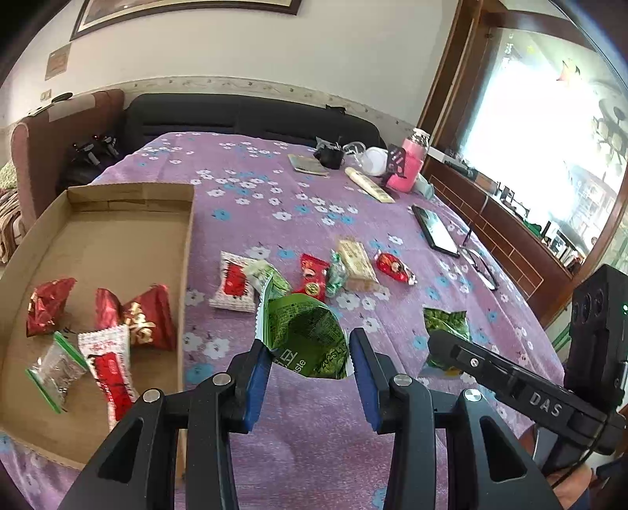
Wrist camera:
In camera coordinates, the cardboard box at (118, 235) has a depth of 8.3 in.
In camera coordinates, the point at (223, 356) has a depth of 6.5 in.
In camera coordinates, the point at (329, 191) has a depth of 17.9 in.
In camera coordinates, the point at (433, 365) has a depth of 5.8 in.
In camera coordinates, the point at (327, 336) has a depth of 4.3 in.
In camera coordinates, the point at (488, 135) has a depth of 47.7 in.
